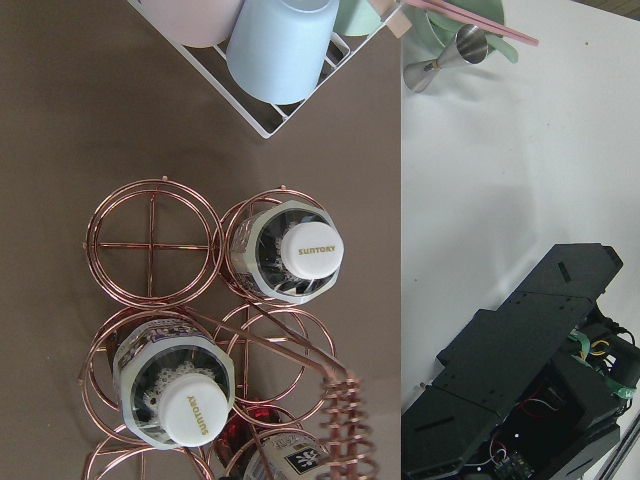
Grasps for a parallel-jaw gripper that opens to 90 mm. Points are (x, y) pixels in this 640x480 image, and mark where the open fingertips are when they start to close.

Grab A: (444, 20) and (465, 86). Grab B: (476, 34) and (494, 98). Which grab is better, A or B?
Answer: A

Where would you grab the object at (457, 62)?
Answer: [[444, 27], [470, 78]]

